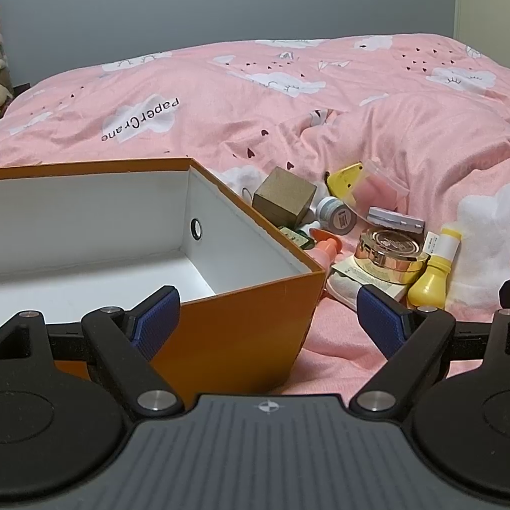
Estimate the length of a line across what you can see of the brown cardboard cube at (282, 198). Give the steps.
True size ≈ 6.2 cm
Opposite edges: (259, 186), (306, 211)
Size in pixels = √((306 - 259)² + (211 - 186)²) = 53 px
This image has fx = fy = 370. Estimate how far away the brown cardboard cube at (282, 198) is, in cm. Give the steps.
Depth = focal length × true size / size in pixels = 370 × 6.2 / 53 = 43.3 cm
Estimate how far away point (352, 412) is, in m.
0.056
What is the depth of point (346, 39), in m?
1.271
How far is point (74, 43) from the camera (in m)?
1.791
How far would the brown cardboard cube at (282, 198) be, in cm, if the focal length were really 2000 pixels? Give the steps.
Depth = focal length × true size / size in pixels = 2000 × 6.2 / 53 = 234.0 cm
